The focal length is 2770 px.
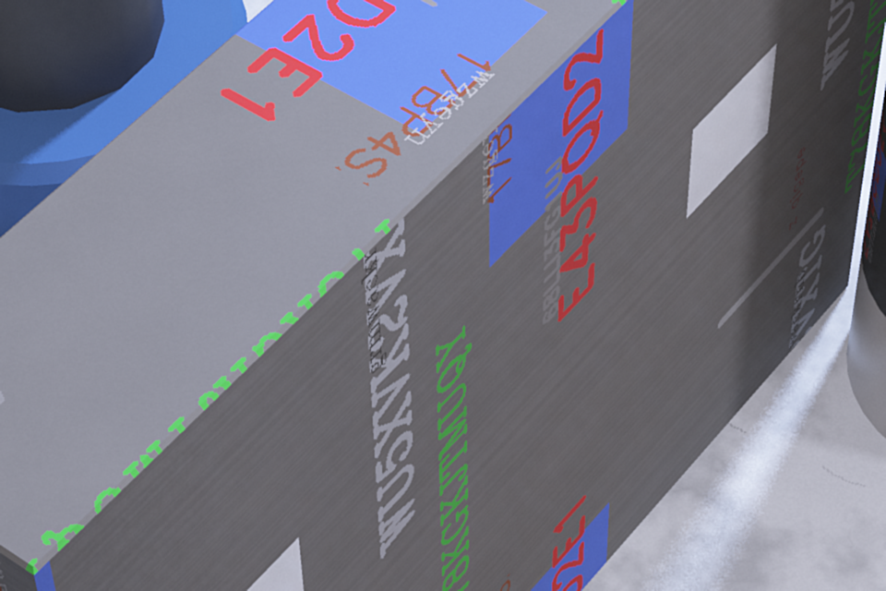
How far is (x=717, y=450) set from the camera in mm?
690

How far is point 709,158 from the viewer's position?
600 millimetres

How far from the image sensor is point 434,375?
533mm

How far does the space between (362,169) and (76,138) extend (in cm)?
23.4

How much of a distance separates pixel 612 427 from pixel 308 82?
0.487 feet

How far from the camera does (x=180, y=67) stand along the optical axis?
0.733 metres

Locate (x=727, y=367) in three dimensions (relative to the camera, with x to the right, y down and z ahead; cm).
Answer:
(6.9, 1.7, 67.4)

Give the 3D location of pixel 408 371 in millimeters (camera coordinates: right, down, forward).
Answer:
(-7, 14, 523)

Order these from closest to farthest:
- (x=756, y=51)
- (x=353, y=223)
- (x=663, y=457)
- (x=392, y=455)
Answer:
1. (x=353, y=223)
2. (x=392, y=455)
3. (x=756, y=51)
4. (x=663, y=457)

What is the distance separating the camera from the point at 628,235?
1.909ft

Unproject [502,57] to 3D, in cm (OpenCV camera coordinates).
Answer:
(1.1, -4.4, 51.6)

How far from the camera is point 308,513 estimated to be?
516 mm

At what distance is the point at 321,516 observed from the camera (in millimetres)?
521

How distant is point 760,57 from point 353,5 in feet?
0.366

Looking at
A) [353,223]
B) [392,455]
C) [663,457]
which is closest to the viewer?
[353,223]

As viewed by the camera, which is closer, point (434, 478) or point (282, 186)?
point (282, 186)

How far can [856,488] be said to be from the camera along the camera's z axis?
0.682 metres

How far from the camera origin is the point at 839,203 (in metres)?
0.687

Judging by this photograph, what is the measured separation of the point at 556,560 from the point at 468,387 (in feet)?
0.331

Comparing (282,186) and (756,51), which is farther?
(756,51)

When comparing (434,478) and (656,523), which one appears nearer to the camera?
(434,478)

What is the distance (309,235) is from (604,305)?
11.7 cm
